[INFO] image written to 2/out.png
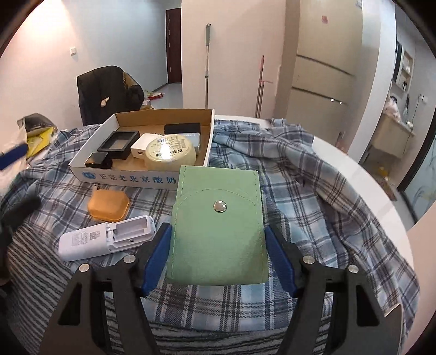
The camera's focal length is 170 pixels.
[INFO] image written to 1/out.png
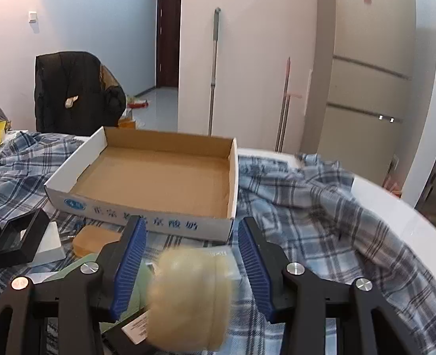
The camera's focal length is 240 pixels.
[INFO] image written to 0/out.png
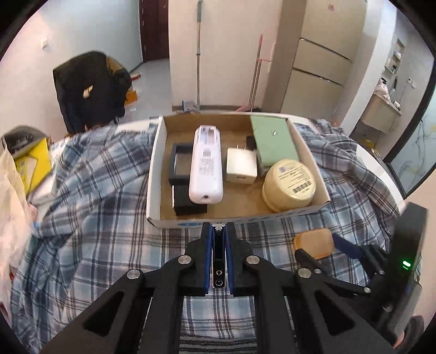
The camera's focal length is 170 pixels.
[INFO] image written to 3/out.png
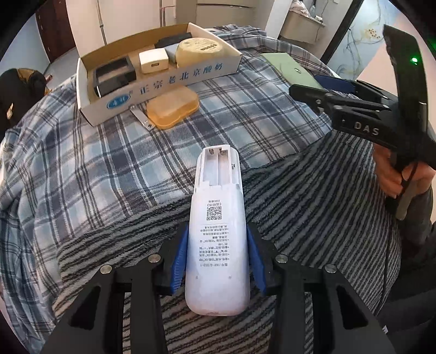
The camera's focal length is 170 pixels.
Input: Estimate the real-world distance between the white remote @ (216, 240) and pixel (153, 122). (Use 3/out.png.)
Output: 0.14 meters
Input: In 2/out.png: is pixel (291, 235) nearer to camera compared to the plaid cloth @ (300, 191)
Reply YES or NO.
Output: YES
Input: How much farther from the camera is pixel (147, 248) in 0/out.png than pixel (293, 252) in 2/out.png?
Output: 0.10 meters
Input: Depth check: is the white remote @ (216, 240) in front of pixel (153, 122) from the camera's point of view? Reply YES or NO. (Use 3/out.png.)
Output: YES
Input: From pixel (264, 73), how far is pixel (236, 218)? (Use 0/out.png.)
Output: 1.60 meters
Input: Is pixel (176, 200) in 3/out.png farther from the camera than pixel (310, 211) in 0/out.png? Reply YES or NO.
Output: NO
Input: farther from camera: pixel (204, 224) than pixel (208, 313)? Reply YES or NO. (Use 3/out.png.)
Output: YES
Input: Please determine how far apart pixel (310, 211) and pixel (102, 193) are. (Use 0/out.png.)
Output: 0.31 meters
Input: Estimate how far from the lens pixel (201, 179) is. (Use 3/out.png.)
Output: 0.14 meters
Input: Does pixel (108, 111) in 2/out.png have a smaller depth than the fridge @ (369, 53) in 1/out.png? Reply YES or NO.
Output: NO
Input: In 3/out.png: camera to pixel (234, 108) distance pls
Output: 0.20 meters
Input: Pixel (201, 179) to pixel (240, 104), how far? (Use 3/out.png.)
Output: 0.13 meters
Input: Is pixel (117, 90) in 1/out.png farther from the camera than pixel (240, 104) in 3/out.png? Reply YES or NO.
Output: YES
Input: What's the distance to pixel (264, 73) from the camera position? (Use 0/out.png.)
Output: 1.29 meters
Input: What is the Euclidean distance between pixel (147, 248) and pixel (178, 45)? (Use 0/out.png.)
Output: 1.56 meters
